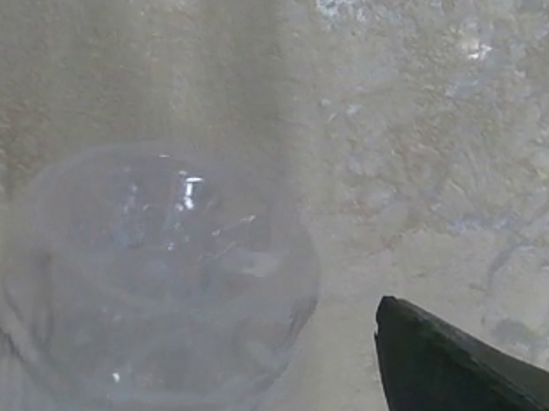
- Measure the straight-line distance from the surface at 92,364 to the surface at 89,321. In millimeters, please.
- About 16 millimeters, straight-line.
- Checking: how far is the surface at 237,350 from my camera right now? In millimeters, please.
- Approximately 220 millimeters.
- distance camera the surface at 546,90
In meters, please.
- Roughly 0.205 meters from the viewpoint.
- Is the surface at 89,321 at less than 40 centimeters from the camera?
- yep
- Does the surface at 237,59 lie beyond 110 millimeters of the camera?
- yep
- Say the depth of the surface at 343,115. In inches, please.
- The surface at 343,115 sits about 7.6 inches away.
